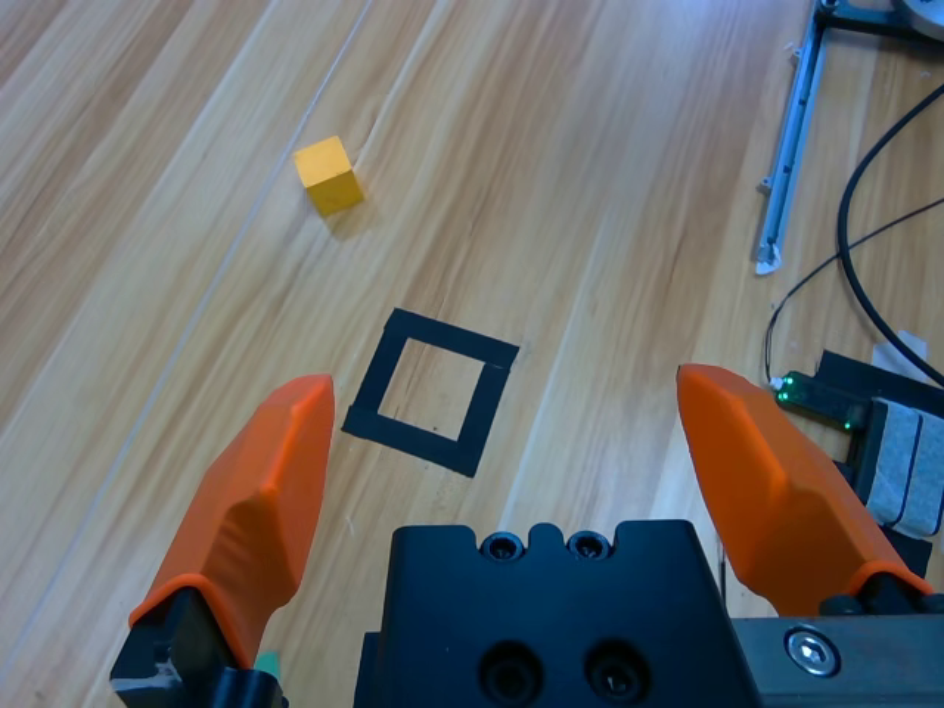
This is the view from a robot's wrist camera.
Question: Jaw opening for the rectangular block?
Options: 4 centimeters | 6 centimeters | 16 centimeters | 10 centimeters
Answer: 4 centimeters

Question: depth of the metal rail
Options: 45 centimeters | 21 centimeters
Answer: 45 centimeters

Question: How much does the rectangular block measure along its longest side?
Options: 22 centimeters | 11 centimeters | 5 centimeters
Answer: 5 centimeters

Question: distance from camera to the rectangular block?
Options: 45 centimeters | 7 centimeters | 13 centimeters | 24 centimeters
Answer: 45 centimeters

